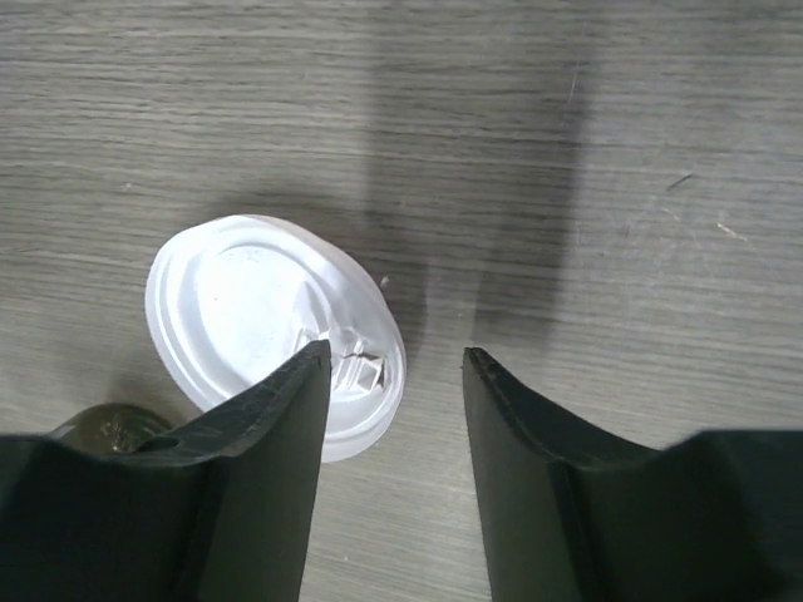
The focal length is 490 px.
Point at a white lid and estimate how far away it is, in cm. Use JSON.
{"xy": [244, 289], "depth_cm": 16.7}
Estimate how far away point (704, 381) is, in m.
0.14
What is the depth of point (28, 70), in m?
0.15
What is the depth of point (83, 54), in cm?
14.6
